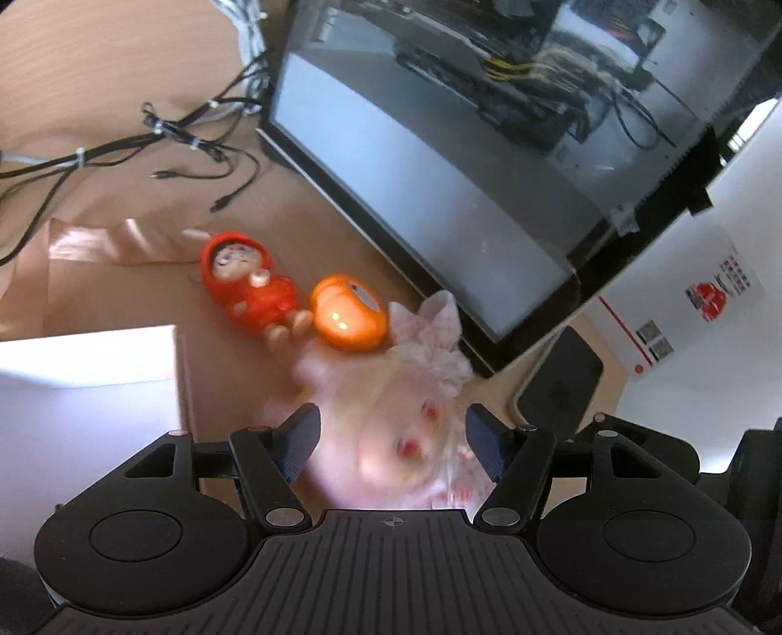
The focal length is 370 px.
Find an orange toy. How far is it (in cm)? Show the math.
Location: (347, 318)
Endpoints: (312, 319), (382, 308)
Size in pixels = sqrt((382 - 312)^2 + (319 - 308)^2) = 71 px
Actual size ≈ 4.7 cm
Depth = focal length * actual size / size in pixels = 370 * 4.7 / 71 = 24.5 cm
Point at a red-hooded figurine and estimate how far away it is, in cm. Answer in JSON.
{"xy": [244, 283], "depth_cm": 21.6}
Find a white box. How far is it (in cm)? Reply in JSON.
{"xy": [88, 370], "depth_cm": 15.8}
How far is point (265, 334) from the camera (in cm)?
21.7
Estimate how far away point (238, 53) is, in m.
0.297
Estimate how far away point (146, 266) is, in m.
0.235
